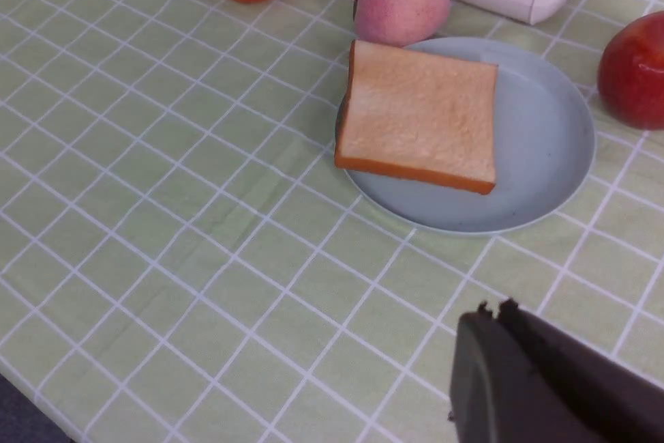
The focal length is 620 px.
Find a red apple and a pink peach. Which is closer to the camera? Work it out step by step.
Red apple: at (638, 59), depth ≈ 41.9 cm
Pink peach: at (401, 11), depth ≈ 49.1 cm
Compare the depths: 41.9 < 49.1
Answer: red apple
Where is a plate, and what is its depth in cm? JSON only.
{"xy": [544, 124], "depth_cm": 47.5}
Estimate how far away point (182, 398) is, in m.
0.41
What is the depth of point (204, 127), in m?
0.54
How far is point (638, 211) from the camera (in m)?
0.43
